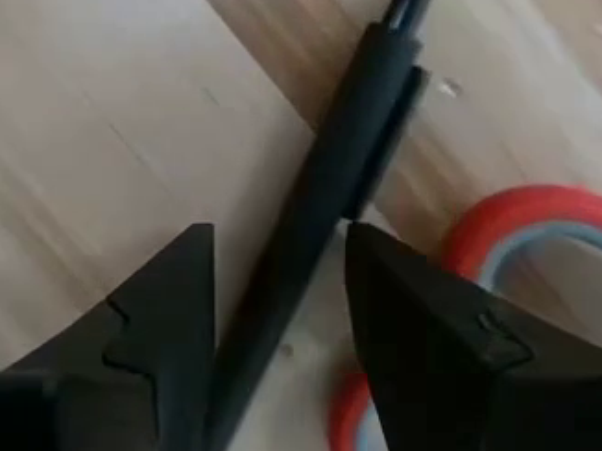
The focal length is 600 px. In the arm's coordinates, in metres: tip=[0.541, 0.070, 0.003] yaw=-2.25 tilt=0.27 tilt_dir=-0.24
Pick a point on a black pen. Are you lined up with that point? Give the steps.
Black pen: at (322, 228)
Spot straight below the gripper: (289, 247)
Gap right in the image ≈ 0.005 m
Gap up in the image ≈ 0.004 m
Image right, in the arm's axes = (cos(yaw), sin(yaw)) = (cos(-2.25), sin(-2.25)) = (-0.628, -0.778)
Image up, in the arm's axes = (-sin(yaw), cos(yaw)) = (0.778, -0.628)
Move = gap right · image right + gap up · image up = 0.005 · (-0.628, -0.778) + 0.004 · (0.778, -0.628) = (0.000, -0.006) m
New position = tip + move = (0.541, 0.070) + (0.000, -0.006) = (0.541, 0.064) m
Distance to move = √(0.000² + (-0.006)²) = 0.006 m
Lined up (within 0.02 m)? 0.006 < 0.02, so yes
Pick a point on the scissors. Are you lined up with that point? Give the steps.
Scissors: at (589, 241)
Spot straight below the gripper: (289, 247)
Gap right in the image ≈ 0.052 m
Gap up in the image ≈ 0.003 m
Image right, in the arm's axes = (cos(yaw), sin(yaw)) = (cos(-2.25), sin(-2.25)) = (-0.628, -0.778)
Image up, in the arm's axes = (-sin(yaw), cos(yaw)) = (0.778, -0.628)
Move = gap right · image right + gap up · image up = 0.052 · (-0.628, -0.778) + 0.003 · (0.778, -0.628) = (-0.030, -0.042) m
New position = tip + move = (0.541, 0.070) + (-0.030, -0.042) = (0.511, 0.028) m
Distance to move = √((-0.030)² + (-0.042)²) = 0.052 m
Lined up (within 0.02 m)? 0.052 ≥ 0.02, so no
